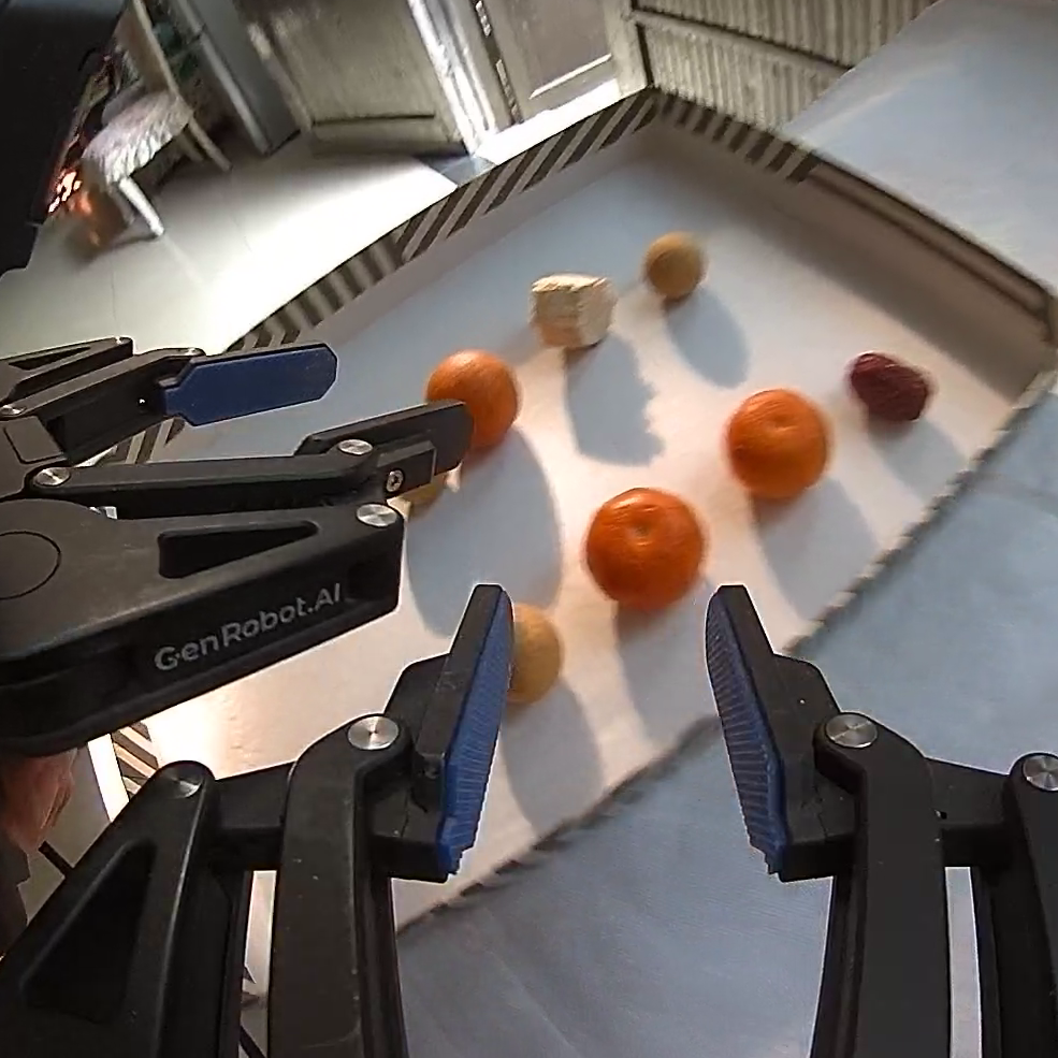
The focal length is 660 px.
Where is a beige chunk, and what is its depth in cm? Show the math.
Pixel: (573, 307)
Opposite edges: (532, 313), (612, 313)
Size in pixels = 612 - 532 = 80 px
True size ≈ 2.9 cm
Depth = focal length × true size / size in pixels = 660 × 2.9 / 80 = 23.9 cm
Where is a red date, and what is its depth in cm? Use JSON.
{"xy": [890, 385], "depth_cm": 19.1}
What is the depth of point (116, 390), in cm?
13.1
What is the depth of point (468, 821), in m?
0.075
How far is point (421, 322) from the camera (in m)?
0.273
